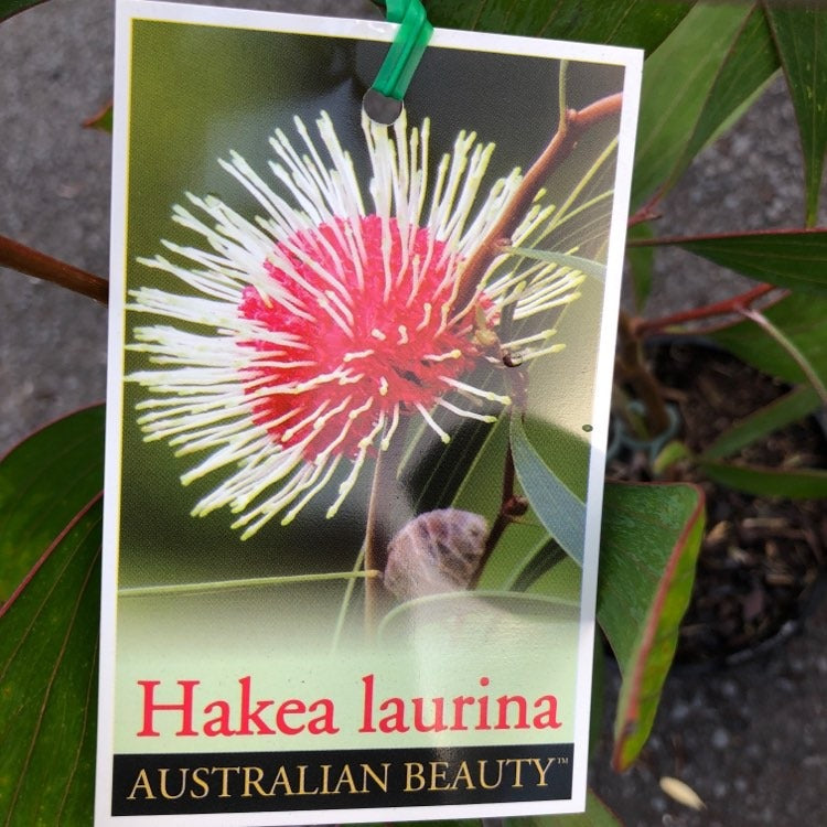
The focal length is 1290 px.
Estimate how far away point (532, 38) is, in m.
0.226
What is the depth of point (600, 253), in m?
0.233
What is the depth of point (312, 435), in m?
0.231
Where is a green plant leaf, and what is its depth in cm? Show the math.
Location: (646, 593)
Edges: (629, 765), (655, 485)
Size in pixels = √((655 − 629)² + (765 − 485)²) = 281 px
Physical size ≈ 4.8 cm
Distance from the camera = focal length × physical size / size in pixels = 1290 × 4.8 / 281 = 22.0 cm
